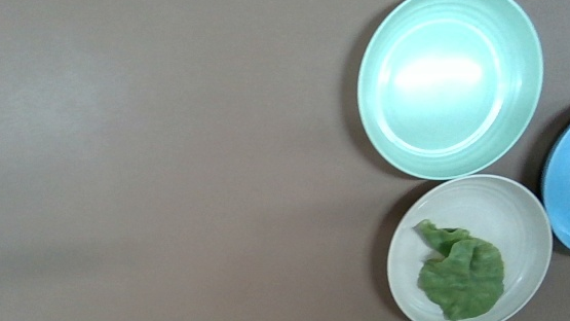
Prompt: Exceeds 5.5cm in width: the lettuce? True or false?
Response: true

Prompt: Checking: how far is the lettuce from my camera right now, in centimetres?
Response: Around 47.4cm.

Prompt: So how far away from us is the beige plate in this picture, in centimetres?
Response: Looks like 47.8cm.

